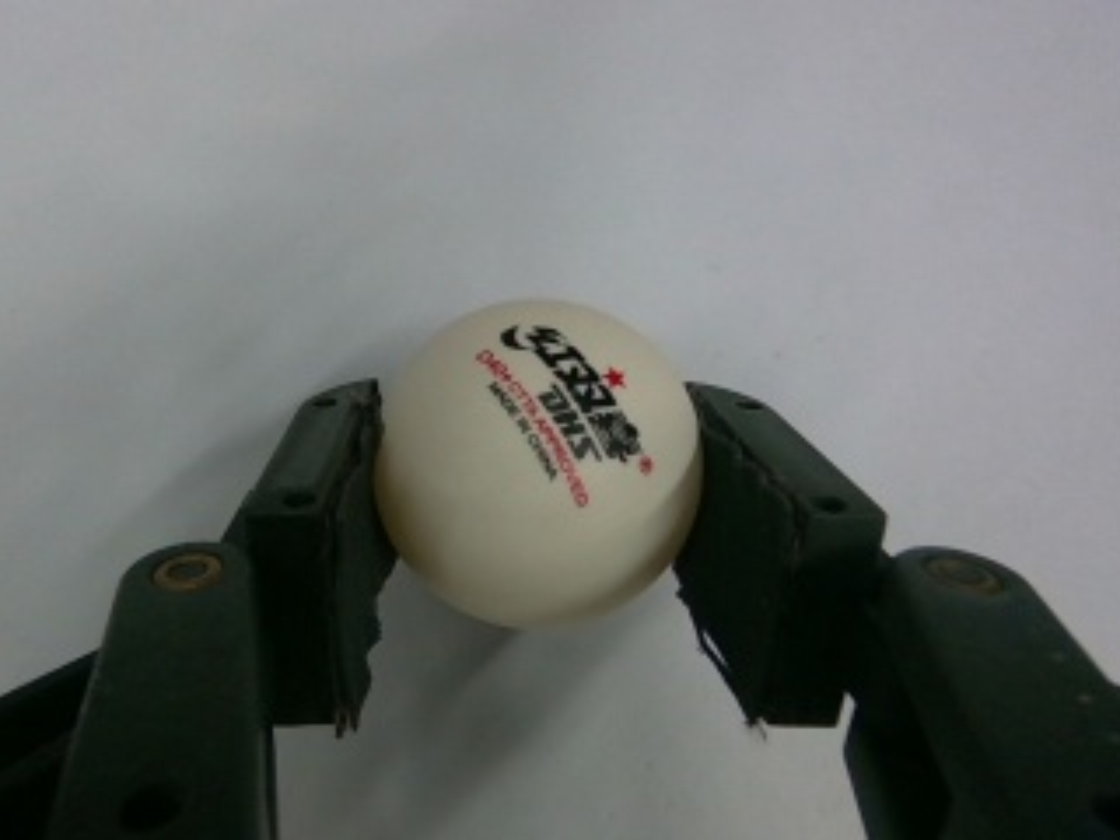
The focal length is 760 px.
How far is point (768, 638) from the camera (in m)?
0.068
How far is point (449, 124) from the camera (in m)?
0.138
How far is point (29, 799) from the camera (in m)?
0.059
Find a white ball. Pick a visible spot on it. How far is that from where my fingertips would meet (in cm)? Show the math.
Where the fingertips would meet: pixel (527, 464), depth ≈ 11.2 cm
White ball: pixel (537, 460), depth ≈ 6.9 cm
Forward = object depth − fingertip depth = 6.9 − 11.2 = -4.3 cm
Right of the fingertips ≈ -0.3 cm
Down from the fingertips ≈ -0.3 cm
Distance = √(forward² + right² + down²) = √((-4.3)² + (-0.3)² + (-0.3)²) = 4.3 cm
